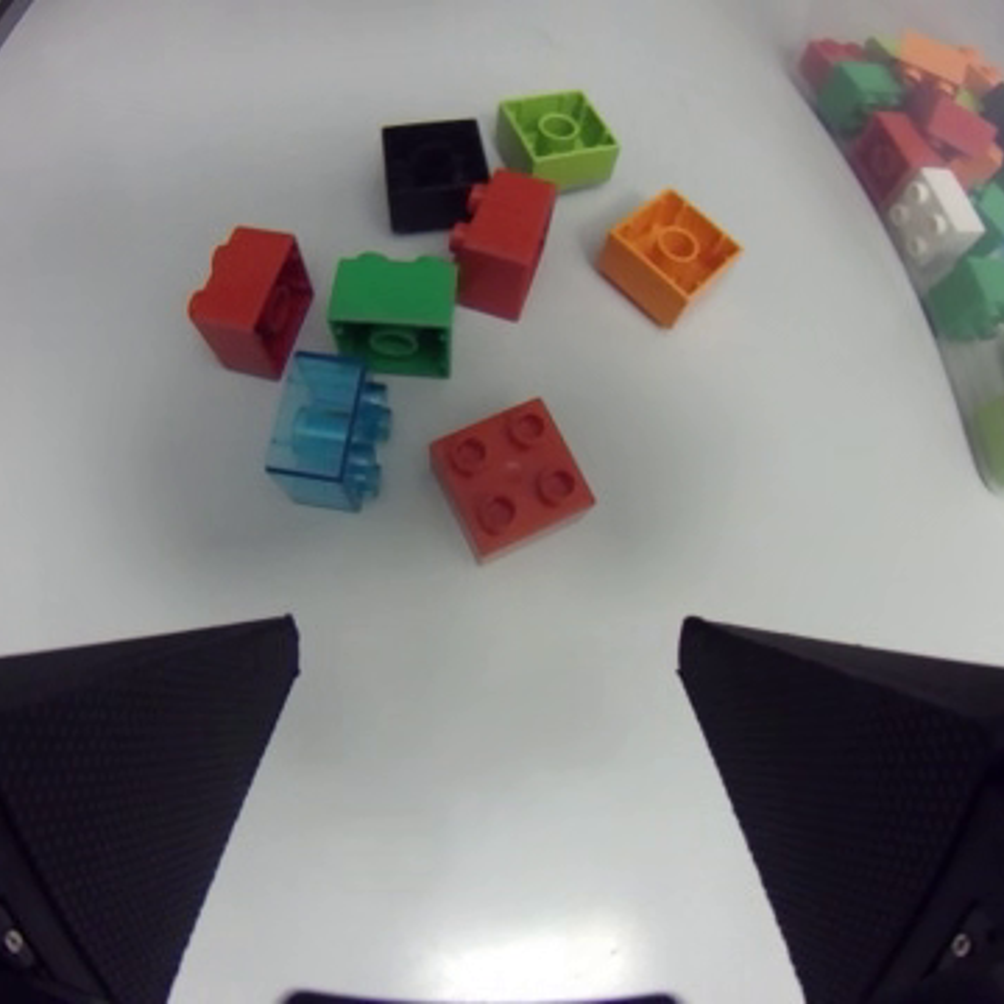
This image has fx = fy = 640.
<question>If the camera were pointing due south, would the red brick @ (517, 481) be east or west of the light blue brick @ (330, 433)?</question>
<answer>west</answer>
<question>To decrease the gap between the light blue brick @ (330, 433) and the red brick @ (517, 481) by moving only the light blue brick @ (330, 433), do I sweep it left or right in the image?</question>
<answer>right</answer>
